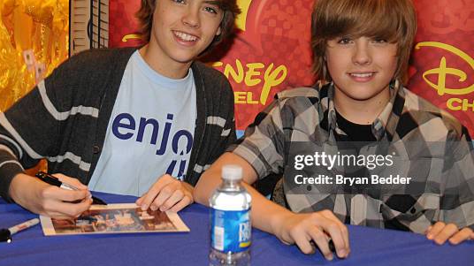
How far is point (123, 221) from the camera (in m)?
1.275
